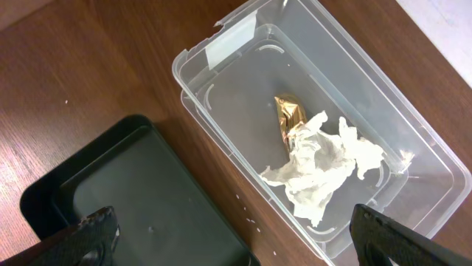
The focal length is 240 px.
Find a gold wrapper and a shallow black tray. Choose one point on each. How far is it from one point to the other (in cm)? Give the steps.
Gold wrapper: pixel (290, 111), depth ≈ 33.3 cm
Shallow black tray: pixel (127, 174), depth ≈ 33.6 cm
Offset across the image ≈ 24.6 cm
Depth offset = 33.6 − 33.3 = 0.3 cm
Distance = √(offset across the image² + depth offset²) = √(24.6² + 0.3²) = 24.6 cm
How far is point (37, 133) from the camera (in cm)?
33.8
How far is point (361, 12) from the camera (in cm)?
39.8
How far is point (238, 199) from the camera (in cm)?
34.4
